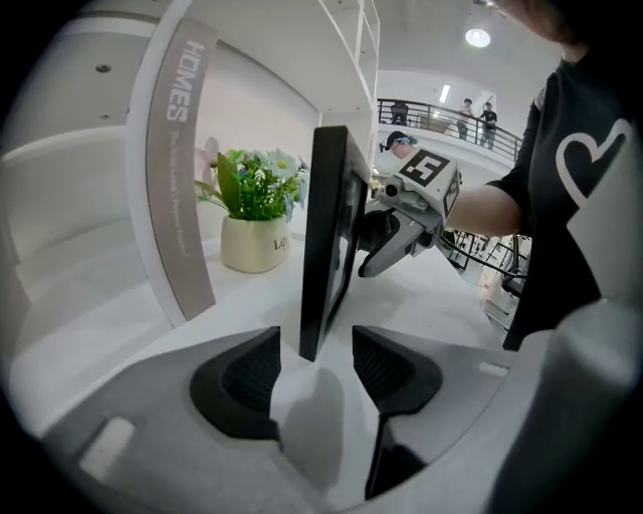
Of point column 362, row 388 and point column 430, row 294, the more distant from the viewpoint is point column 430, row 294.
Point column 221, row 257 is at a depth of 225 millimetres.
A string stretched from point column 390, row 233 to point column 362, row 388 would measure 175 millimetres.
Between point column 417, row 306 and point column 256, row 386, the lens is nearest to point column 256, row 386.
